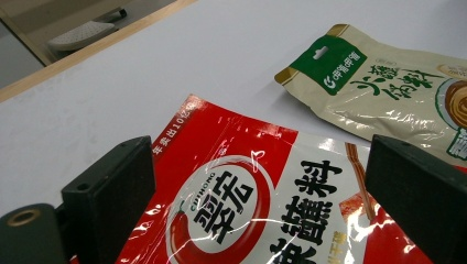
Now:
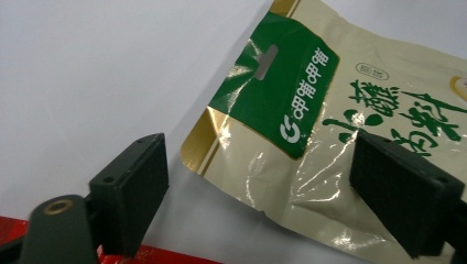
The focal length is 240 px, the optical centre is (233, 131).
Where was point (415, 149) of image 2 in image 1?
[402, 91]
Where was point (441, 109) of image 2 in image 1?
[424, 76]
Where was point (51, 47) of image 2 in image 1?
[214, 53]
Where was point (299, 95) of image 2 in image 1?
[337, 69]
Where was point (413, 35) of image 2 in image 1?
[422, 47]
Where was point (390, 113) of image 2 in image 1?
[391, 78]
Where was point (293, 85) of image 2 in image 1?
[335, 65]
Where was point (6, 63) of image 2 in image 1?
[195, 58]
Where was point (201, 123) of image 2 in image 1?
[284, 71]
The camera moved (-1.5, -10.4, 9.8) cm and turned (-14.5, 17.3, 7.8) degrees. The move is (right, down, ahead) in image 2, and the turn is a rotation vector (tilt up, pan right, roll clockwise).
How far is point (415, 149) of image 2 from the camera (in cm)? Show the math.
In image 1: (402, 91)
Lens distortion: small
Corrected for the turn = (402, 91) rotated by (14.5, -17.3, -7.8) degrees = (309, 18)
Parallax in y = 18 - 149 = -131 px
Pixels from centre = 18 - 131 = -113 px
Depth = (focal length * move down - pixels from centre * move ahead) / parallax = (240 * (-10.4) - (-113) * 9.8) / (-131) = (-2496 - (-1107.4)) / (-131) = -1388.6 / (-131) = 10.6 cm
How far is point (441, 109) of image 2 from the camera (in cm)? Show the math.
In image 1: (424, 76)
Lens distortion: small
Corrected for the turn = (424, 76) rotated by (14.5, -17.3, -7.8) degrees = (326, 2)
Parallax in x = 326 - 441 = -115 px
Pixels from centre = 326 - 233 = 93 px
Depth = (focal length * move right - pixels from centre * move ahead) / parallax = (240 * (-1.5) - 93 * 9.8) / (-115) = (-360 - 911.4) / (-115) = -1271.4 / (-115) = 11.1 cm
